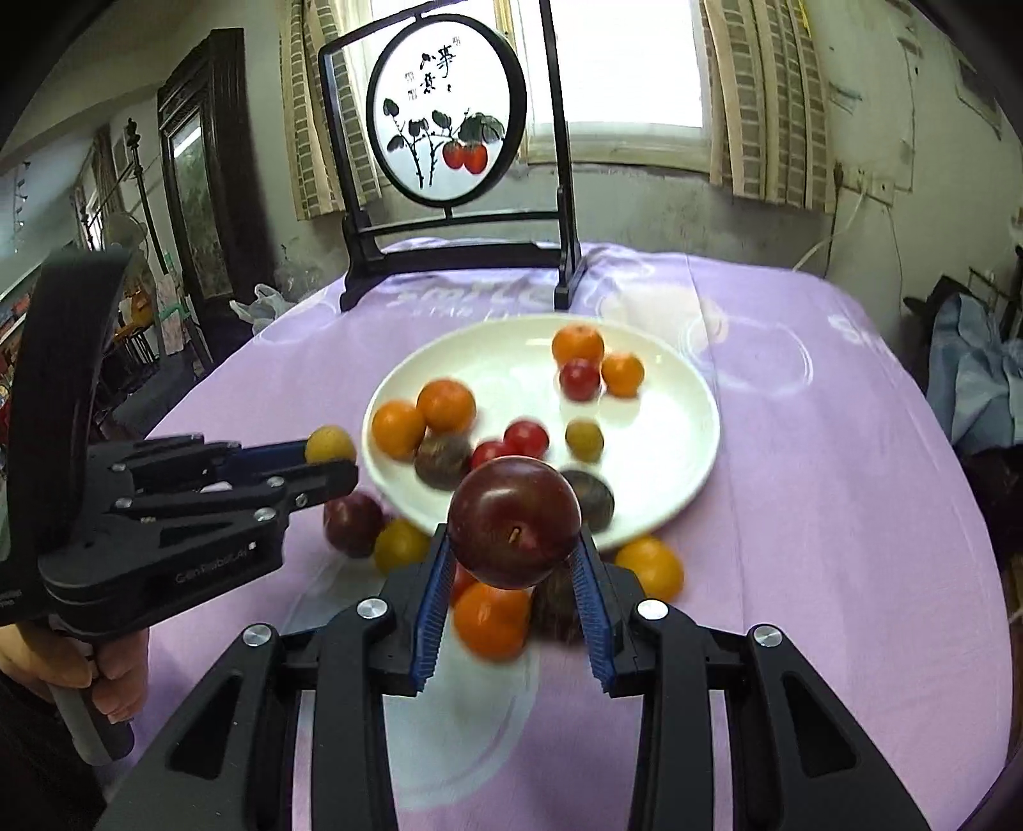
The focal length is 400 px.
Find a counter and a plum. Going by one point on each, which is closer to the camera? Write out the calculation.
Counter: pixel (832, 512), depth ~ 19.9 cm
Plum: pixel (515, 521), depth ~ 10.3 cm
Comparison: 10.3 < 19.9
Closer to the camera: plum
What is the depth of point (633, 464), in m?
0.260
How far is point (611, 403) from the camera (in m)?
0.308
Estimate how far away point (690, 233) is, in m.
0.917
